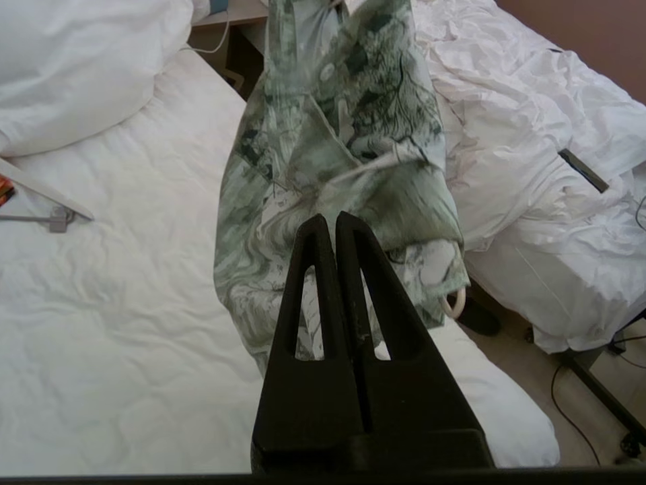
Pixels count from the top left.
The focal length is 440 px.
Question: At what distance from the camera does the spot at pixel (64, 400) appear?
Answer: 61.3 centimeters.

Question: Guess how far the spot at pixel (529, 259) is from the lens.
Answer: 122.0 centimeters.

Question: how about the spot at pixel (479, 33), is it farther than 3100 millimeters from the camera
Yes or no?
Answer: No.

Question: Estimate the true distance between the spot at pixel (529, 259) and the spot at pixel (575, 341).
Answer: 27.9 centimeters.

